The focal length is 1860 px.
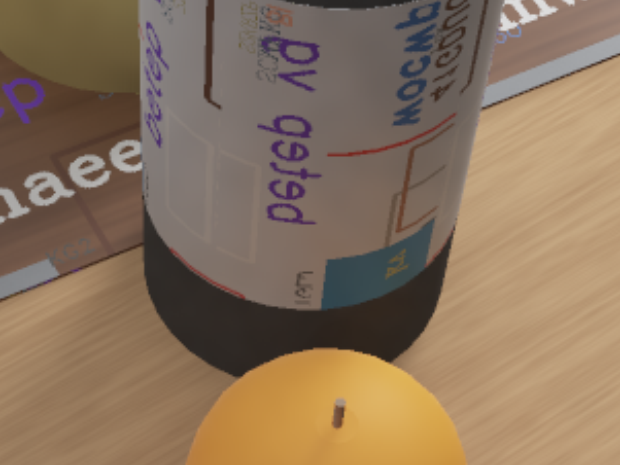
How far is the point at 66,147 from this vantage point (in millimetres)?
568

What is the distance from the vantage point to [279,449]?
0.439 meters

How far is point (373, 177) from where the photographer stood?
44.8 centimetres

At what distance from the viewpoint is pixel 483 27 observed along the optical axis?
429mm

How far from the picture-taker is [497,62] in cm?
60.0
